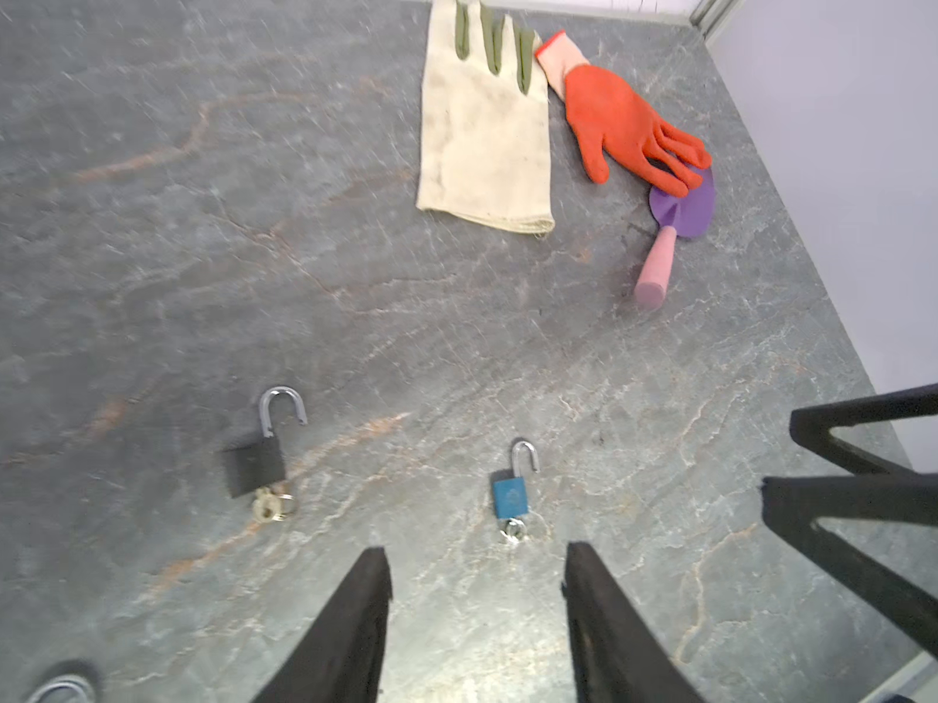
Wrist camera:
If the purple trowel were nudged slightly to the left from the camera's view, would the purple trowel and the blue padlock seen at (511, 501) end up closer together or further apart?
closer together
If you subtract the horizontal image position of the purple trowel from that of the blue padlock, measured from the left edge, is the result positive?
no
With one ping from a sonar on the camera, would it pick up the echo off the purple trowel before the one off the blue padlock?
no
